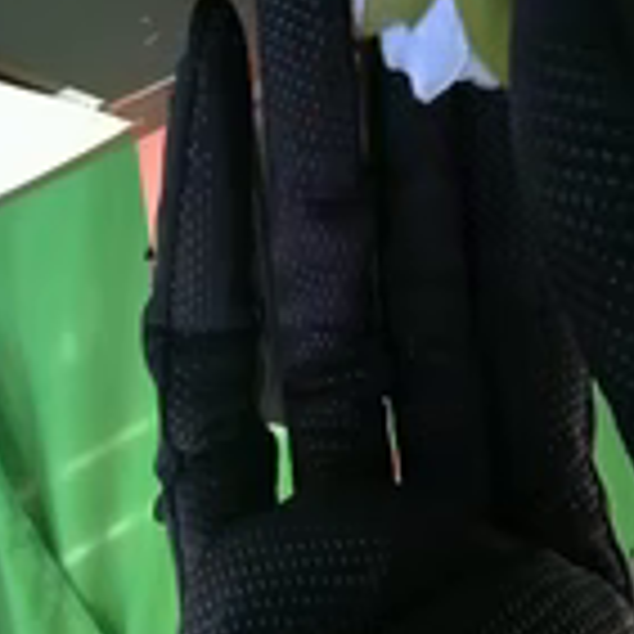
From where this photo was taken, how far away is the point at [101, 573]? 136.9 cm
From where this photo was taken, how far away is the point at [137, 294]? 135.2 cm
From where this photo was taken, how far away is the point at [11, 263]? 129.4 cm
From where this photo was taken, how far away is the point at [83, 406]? 133.8 cm
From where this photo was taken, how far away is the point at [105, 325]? 133.8 cm
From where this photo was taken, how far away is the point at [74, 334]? 132.2 cm
